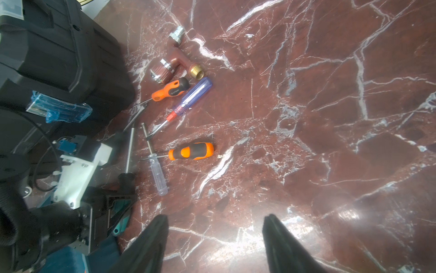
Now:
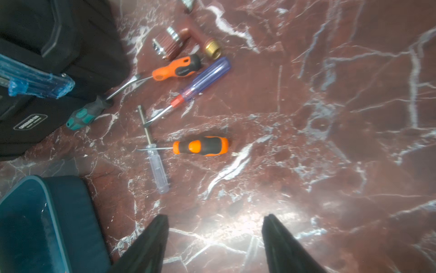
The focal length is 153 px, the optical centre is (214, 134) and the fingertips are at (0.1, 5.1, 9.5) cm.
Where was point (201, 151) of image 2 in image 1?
[191, 155]
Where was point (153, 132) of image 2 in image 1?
[154, 144]
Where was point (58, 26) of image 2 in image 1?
[80, 70]
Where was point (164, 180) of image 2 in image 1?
[163, 184]
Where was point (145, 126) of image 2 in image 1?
[147, 139]
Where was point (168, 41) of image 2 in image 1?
[162, 69]
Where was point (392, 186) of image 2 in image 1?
[353, 173]
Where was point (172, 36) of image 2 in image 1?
[164, 65]
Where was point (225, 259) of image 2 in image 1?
[217, 252]
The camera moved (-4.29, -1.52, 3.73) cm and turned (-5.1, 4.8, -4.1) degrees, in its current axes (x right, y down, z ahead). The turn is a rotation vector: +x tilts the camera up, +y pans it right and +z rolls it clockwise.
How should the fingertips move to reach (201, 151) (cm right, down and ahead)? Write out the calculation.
In image 1: (191, 155)
Lens distortion: small
Without the rotation = (191, 155) rotated by (5.1, -4.8, 4.1) degrees = (177, 139)
Disparity in x = 177 - 201 = -24 px
Pixels from centre = 177 - 214 = -37 px
Depth = (focal length * move right - pixels from centre * move ahead) / disparity = (153 * (-4.29) - (-37) * 3.73) / (-24) = (-656.37 - (-138.01)) / (-24) = -518.36 / (-24) = 21.6 cm
Right of the camera: about -1.8 cm
Down from the camera: about 2.1 cm
From the fingertips = (right, down, depth) - fingertips = (-1.8, 2.1, 21.6) - (0.1, 5.1, 9.5) = (-1.9, -3.0, 12.1) cm
Is that point where the fingertips would close? no
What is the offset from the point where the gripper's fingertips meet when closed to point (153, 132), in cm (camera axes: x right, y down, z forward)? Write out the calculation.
In image 1: (154, 144)
Lens distortion: small
Without the rotation = (154, 144) rotated by (5.1, -4.8, 4.1) degrees = (139, 126)
Disparity in x = 139 - 153 = -14 px
Pixels from centre = 139 - 214 = -75 px
Depth = (focal length * move right - pixels from centre * move ahead) / disparity = (153 * (-4.29) - (-75) * 3.73) / (-14) = (-656.37 - (-279.75)) / (-14) = -376.62 / (-14) = 26.9 cm
Right of the camera = (x - centre x) * depth / focal length = (153 - 214) * 26.9 / 153 = -10.7 cm
Down from the camera = (y - centre y) * depth / focal length = (132 - 134) * 26.9 / 153 = -0.4 cm
From the fingertips = (right, down, depth) - fingertips = (-10.7, -0.4, 26.9) - (0.1, 5.1, 9.5) = (-10.8, -5.5, 17.4) cm
Is that point where the fingertips would close? no
